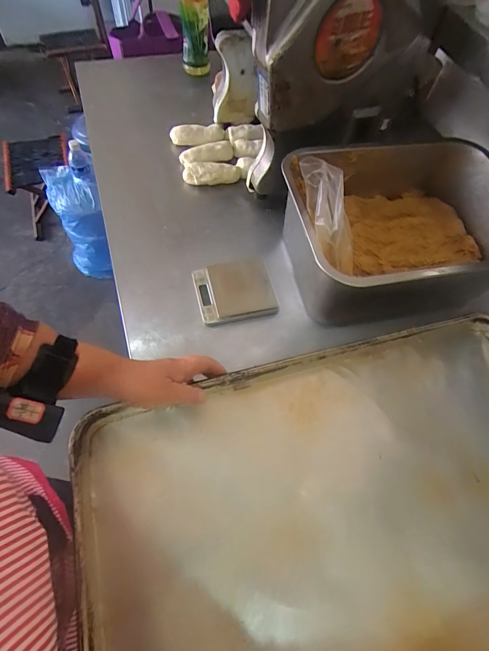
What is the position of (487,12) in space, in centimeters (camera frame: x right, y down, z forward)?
(35.4, -45.7, 51.1)

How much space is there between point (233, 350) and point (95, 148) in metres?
0.56

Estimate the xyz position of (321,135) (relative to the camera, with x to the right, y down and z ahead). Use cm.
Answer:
(13.1, -32.3, 59.7)

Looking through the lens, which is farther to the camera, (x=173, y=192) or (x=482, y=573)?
(x=173, y=192)

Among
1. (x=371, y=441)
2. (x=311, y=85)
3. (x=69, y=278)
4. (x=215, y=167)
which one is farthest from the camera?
(x=69, y=278)

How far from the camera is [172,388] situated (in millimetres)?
392

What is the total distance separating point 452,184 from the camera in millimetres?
633

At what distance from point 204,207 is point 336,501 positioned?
1.927 ft

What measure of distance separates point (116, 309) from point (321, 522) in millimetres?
1258

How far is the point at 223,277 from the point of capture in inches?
24.33

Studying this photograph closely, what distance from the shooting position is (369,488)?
0.41 m

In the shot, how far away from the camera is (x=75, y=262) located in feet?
4.85

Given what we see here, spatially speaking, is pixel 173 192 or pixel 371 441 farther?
pixel 173 192

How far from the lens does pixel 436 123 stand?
88.5 centimetres

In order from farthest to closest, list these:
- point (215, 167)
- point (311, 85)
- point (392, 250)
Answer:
point (215, 167), point (392, 250), point (311, 85)

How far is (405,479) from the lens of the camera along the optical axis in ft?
1.38

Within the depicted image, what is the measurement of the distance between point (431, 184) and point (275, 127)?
32.0cm

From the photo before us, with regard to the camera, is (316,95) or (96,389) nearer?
(96,389)

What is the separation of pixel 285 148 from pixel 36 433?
0.55m

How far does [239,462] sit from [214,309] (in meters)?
0.24

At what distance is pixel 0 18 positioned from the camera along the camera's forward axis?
1766mm

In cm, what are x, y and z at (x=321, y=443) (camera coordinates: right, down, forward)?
(9.6, 14.6, 43.7)

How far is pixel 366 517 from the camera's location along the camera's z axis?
391 mm
